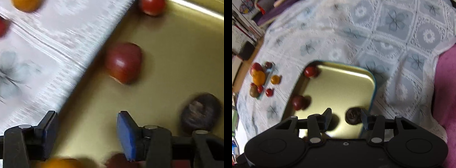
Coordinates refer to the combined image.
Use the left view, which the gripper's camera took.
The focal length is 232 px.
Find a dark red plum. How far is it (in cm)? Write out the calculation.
Location: (124, 61)
Edge pixels: (120, 82), (126, 42)
Apparent size = sqrt((126 - 120)**2 + (82 - 42)**2) = 40 px
Real size ~ 4.2 cm
Distance from the camera = focal length * real size / apparent size = 232 * 4.2 / 40 = 24.4 cm
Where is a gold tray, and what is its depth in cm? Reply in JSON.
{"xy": [203, 33], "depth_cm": 26.2}
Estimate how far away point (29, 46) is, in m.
0.289
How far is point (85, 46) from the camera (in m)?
0.270
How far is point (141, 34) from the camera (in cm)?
27.3
